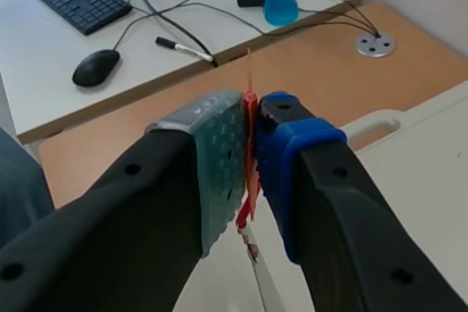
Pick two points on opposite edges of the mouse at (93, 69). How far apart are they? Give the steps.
True span ≈ 9.1 cm
Opposite edges: (79, 85), (113, 50)
Apparent span = √((113 − 79)² + (85 − 50)²) = 49 px
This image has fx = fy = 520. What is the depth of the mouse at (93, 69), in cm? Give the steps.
Distance from the camera = focal length × true span / apparent span = 520 × 9.1 / 49 = 96.6 cm
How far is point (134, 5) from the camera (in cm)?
110.0
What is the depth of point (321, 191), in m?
0.087
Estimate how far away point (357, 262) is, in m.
0.068
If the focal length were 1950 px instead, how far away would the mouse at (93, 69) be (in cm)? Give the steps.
Distance from the camera = focal length × true span / apparent span = 1950 × 9.1 / 49 = 362.1 cm
